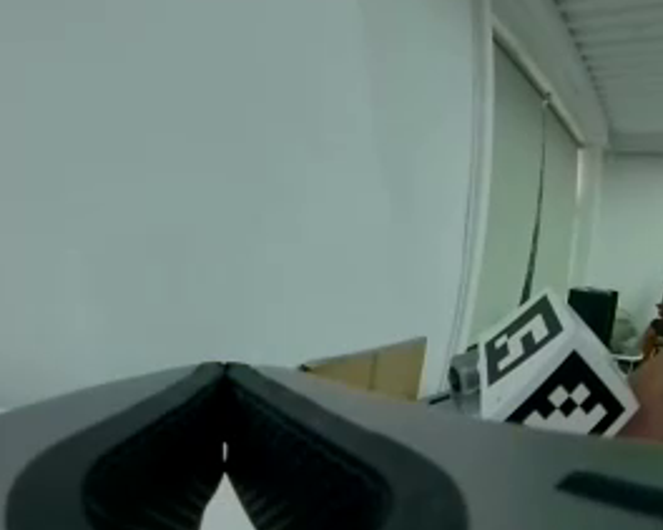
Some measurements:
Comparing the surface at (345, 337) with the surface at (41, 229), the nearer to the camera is the surface at (41, 229).
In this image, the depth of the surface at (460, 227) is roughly 147.5 cm.
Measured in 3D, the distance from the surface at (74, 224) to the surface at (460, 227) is 132.5 cm.
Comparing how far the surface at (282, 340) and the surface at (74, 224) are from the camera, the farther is the surface at (282, 340).
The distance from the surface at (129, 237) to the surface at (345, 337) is 65.2 cm.
